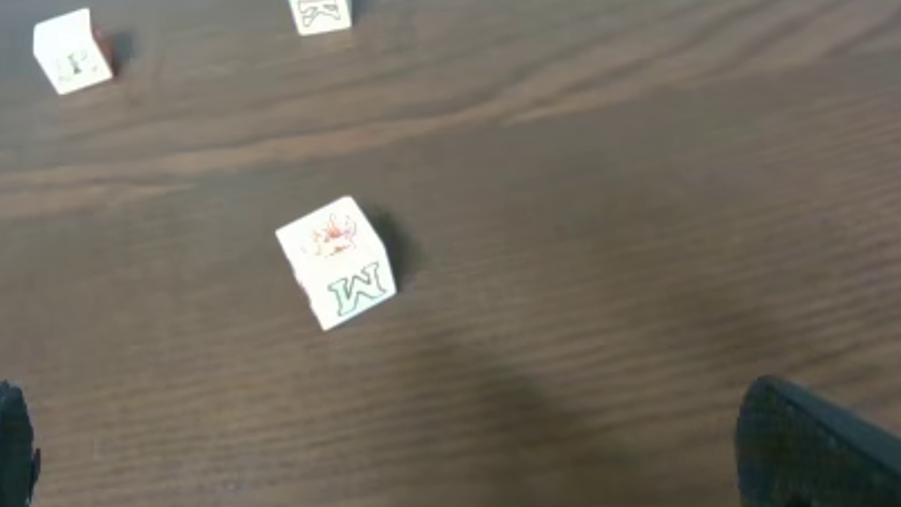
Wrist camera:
(1) To grasp the white block seen at <70, 52>, what opening width is needed?
Solution: 3.2 cm.
